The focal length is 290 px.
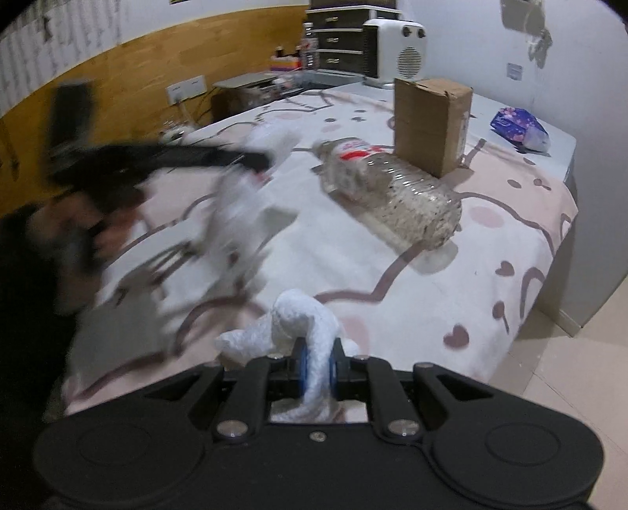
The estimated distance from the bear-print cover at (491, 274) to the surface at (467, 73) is 97 cm.
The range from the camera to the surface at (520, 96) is 68 cm.
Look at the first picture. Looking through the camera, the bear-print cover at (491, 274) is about 25 cm away.
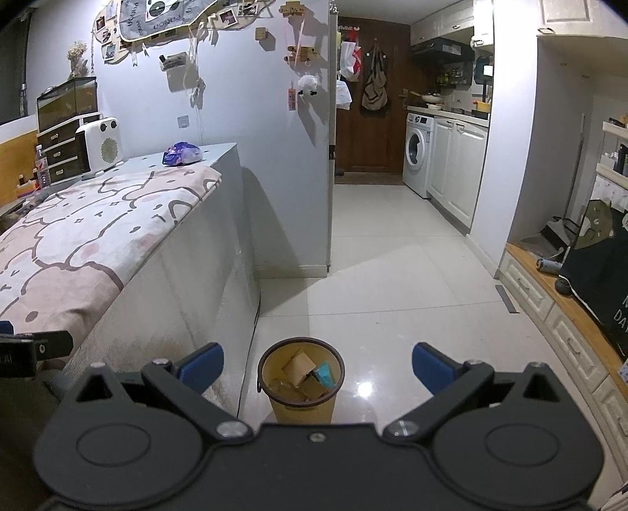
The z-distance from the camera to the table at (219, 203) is 83 cm.
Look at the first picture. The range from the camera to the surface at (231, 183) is 20 cm.
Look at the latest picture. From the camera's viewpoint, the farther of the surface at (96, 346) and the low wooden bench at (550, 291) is the low wooden bench at (550, 291).
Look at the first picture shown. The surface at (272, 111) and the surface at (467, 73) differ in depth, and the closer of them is the surface at (272, 111).
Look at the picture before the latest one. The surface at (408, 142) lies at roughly 38 cm from the camera.
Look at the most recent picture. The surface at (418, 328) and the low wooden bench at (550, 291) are 73 cm apart.
